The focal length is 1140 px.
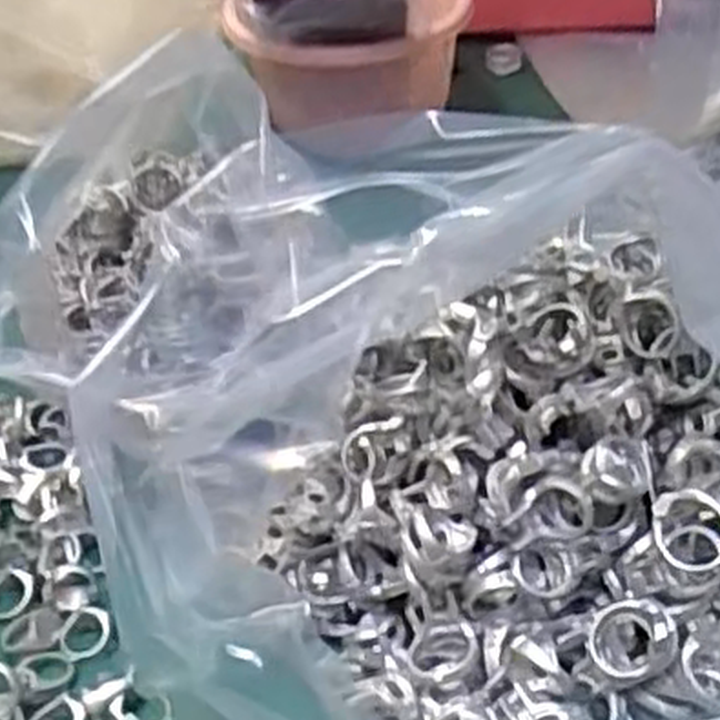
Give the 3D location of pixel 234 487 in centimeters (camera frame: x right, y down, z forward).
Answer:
(-5.1, 5.3, 47.7)

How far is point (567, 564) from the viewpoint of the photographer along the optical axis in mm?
398

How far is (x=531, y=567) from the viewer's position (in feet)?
1.330

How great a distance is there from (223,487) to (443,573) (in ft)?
0.386

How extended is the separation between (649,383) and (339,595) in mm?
139

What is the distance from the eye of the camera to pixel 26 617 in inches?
18.45

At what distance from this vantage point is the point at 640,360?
0.418m

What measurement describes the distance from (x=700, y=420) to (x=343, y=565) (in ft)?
0.472

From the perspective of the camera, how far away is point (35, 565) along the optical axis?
0.484m

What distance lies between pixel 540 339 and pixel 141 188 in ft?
0.657

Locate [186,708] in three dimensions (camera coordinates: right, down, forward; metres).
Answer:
(-0.058, 0.118, 0.384)

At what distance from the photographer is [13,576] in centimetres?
48.2

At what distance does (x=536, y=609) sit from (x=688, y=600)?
0.054 meters

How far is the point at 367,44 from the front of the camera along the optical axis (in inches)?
25.88

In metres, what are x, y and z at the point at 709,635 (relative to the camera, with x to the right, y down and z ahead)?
(0.122, 0.096, 0.379)

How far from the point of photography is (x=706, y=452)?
402 mm

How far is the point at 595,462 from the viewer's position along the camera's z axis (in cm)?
38.3
